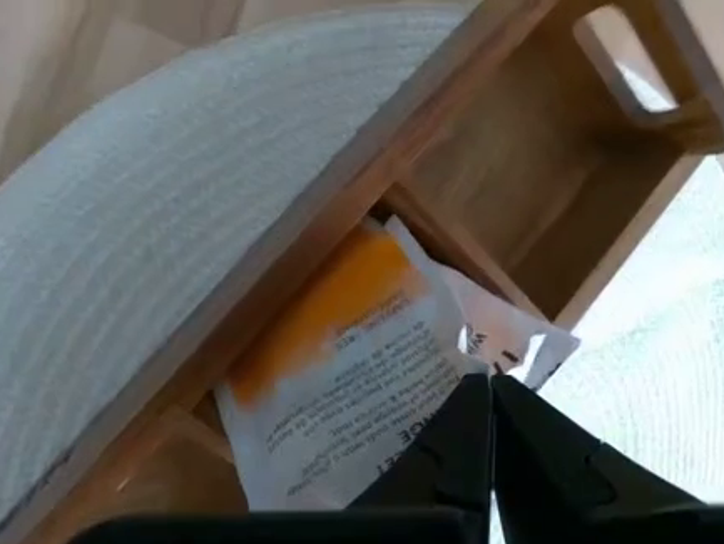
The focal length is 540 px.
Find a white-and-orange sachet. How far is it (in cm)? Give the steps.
Pixel: (343, 359)
Opposite edges: (249, 505), (471, 282)
Size in the image = sqrt((471 - 249)**2 + (505 - 282)**2) = 315 px
Actual size ~ 7.2 cm
Distance = focal length * actual size / size in the image = 540 * 7.2 / 315 = 12.3 cm
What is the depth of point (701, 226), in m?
0.25
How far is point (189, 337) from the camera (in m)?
0.14
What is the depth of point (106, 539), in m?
0.03
